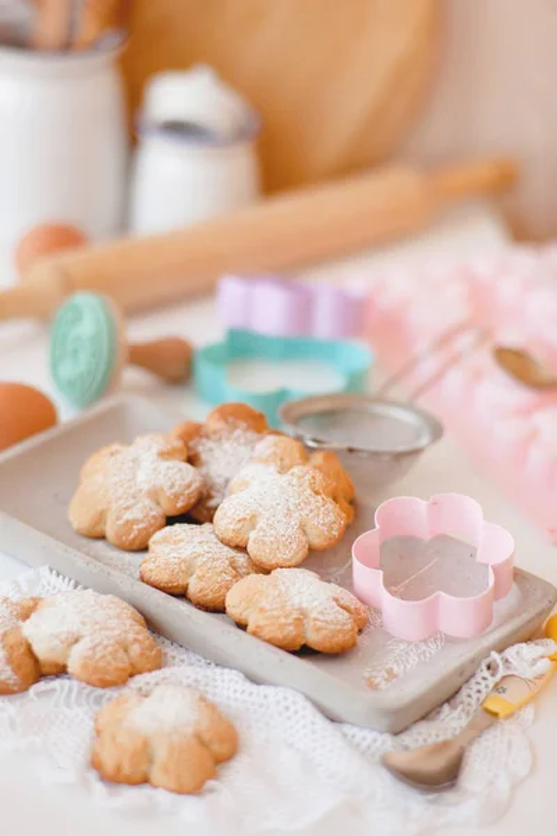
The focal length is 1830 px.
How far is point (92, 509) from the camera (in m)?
0.811
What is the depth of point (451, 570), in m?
0.789
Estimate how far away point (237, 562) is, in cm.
78.0
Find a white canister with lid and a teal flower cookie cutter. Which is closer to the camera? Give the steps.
White canister with lid: pixel (192, 152), depth ~ 114.2 cm
Teal flower cookie cutter: pixel (276, 353), depth ~ 100.2 cm
Comparison: 100.2 < 114.2
Answer: teal flower cookie cutter
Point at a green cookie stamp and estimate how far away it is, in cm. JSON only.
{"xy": [84, 349], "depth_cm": 95.3}
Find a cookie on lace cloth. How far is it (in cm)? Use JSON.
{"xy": [162, 739], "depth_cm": 70.5}
